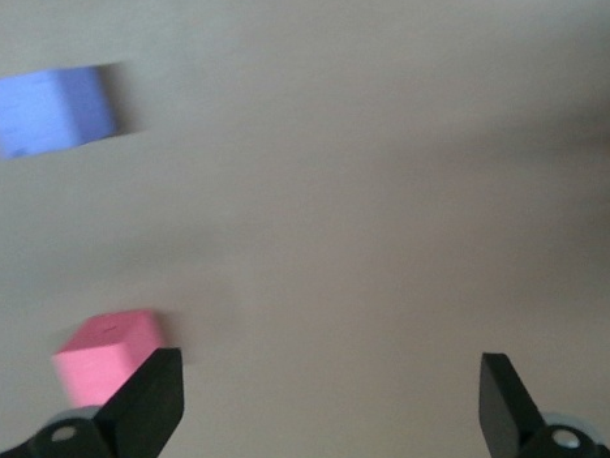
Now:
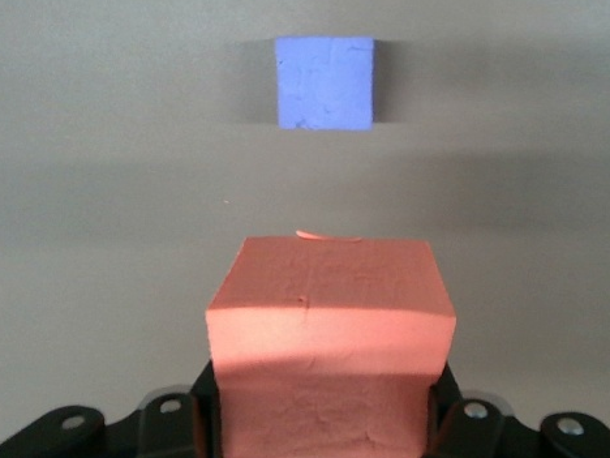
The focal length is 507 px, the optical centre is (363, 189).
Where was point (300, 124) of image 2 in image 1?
[19, 153]
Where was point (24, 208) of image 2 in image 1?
out of view
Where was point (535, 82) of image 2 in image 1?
[243, 71]
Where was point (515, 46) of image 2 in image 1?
[215, 43]
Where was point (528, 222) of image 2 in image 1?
[282, 194]
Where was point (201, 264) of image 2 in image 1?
[20, 285]
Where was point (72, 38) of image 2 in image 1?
out of view
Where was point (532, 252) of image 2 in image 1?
[295, 220]
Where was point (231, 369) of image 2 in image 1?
moved
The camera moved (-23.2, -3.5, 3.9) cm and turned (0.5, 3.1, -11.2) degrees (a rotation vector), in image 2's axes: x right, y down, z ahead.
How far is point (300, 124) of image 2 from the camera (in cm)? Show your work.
Same point in image 1: (19, 153)
Lens distortion: small
Corrected for the turn = (19, 153) rotated by (-0.5, -3.1, 11.2) degrees = (-8, 85)
Parallax in x = -8 - 300 = -308 px
Pixels from centre = -8 - 363 = -371 px
Depth = (focal length * move right - pixels from centre * move ahead) / parallax = (507 * (-23.2) - (-371) * 3.9) / (-308) = (-11762.4 - (-1446.9)) / (-308) = -10315.5 / (-308) = 33.5 cm
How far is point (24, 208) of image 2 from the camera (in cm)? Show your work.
Same point in image 1: out of view, so can't triangulate
Depth by eye ~ 40.9 cm
